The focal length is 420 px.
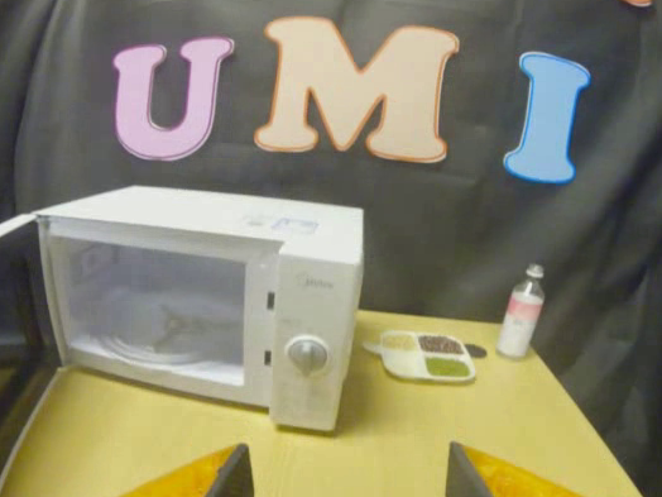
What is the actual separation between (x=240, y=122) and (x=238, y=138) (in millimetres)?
38

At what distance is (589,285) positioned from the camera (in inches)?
29.84

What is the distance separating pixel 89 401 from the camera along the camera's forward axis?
432 mm

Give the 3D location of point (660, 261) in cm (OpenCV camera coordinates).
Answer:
(76.3, 1.3, 70.9)

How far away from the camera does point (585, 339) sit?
0.80 meters

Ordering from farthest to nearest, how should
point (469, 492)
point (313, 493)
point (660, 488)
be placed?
1. point (660, 488)
2. point (313, 493)
3. point (469, 492)

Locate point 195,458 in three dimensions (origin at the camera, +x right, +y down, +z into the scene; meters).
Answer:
(-0.158, 0.263, 0.379)

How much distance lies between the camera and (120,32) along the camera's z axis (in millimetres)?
670

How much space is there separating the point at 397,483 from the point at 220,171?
687mm

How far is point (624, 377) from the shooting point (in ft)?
2.49

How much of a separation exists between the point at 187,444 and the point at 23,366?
25.3 centimetres

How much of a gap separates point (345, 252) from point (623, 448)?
978mm

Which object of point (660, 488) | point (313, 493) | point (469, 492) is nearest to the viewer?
point (469, 492)

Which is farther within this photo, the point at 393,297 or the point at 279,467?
the point at 393,297

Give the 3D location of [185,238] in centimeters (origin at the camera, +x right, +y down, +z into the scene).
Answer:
(-15.9, -1.5, 42.0)

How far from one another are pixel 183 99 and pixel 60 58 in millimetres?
349

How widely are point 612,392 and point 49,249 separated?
1.20 meters

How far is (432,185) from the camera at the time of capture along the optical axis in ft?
2.45

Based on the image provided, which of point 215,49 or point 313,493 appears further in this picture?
point 215,49

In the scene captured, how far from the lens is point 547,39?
631mm

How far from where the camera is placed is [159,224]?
0.43m

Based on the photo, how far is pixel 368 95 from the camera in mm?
712

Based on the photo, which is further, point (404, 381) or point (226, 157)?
point (226, 157)
